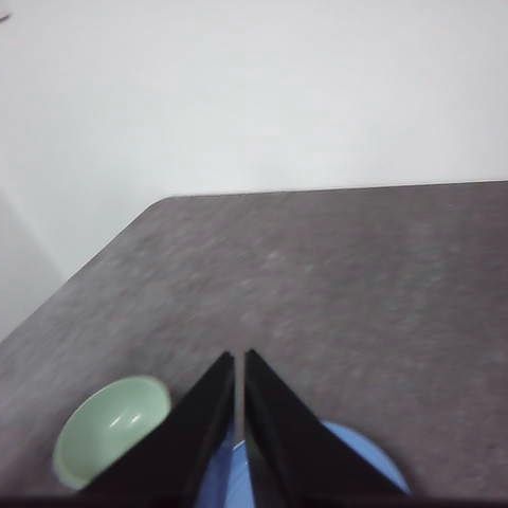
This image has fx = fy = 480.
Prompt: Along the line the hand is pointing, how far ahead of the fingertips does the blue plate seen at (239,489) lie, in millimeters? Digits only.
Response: 238

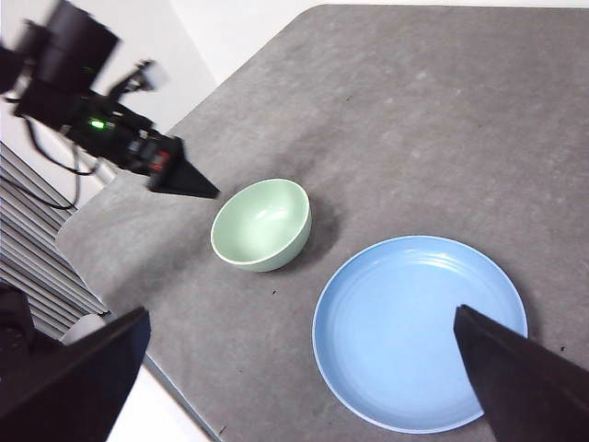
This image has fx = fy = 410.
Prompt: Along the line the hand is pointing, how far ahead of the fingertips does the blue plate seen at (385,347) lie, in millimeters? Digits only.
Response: 233

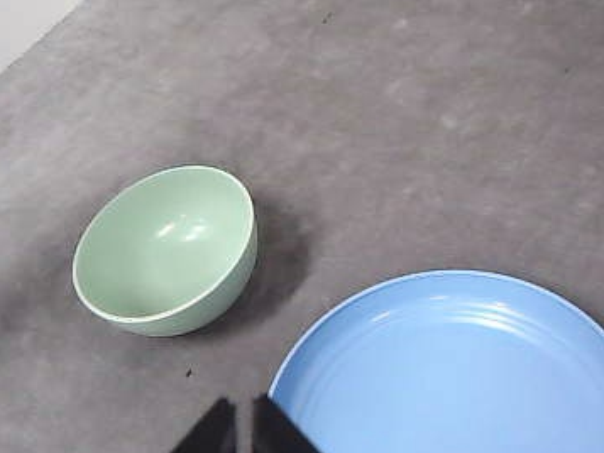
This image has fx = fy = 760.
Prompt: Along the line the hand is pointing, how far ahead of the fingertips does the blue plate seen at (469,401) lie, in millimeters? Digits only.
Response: 258

